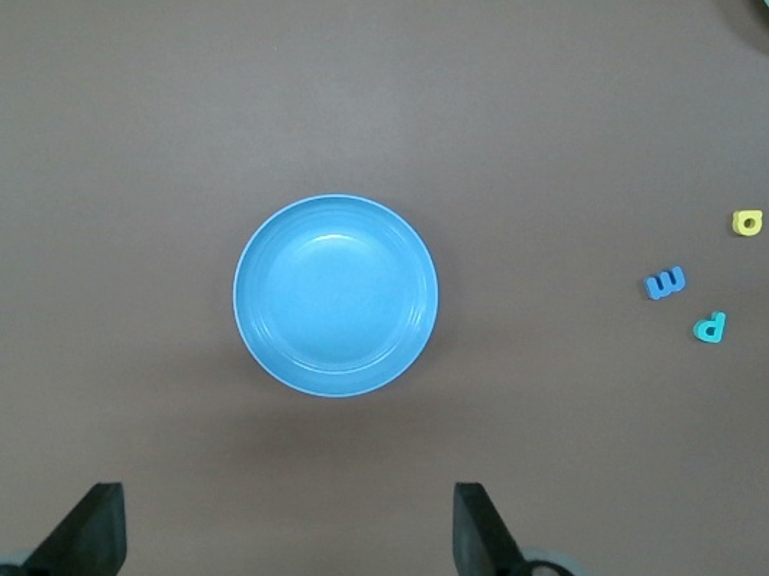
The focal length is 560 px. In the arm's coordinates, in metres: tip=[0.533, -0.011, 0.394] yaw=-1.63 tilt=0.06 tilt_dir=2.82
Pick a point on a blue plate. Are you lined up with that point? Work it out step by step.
Blue plate: pixel (336, 277)
Spot straight below the gripper: (321, 289)
Gap right in the image ≈ 0.015 m
Gap up in the image ≈ 0.012 m
Image right, in the arm's axes = (cos(yaw), sin(yaw)) = (cos(-1.63), sin(-1.63)) = (-0.059, -0.998)
Image up, in the arm's axes = (-sin(yaw), cos(yaw)) = (0.998, -0.059)
Move = gap right × image right + gap up × image up = 0.015 × (-0.059, -0.998) + 0.012 × (0.998, -0.059) = (0.011, -0.016) m
Target = tip + move = (0.533, -0.011) + (0.011, -0.016) = (0.544, -0.027) m
Distance to move = √(0.011² + (-0.016)²) = 0.019 m
Lined up (within 0.02 m)? 0.019 < 0.02, so yes
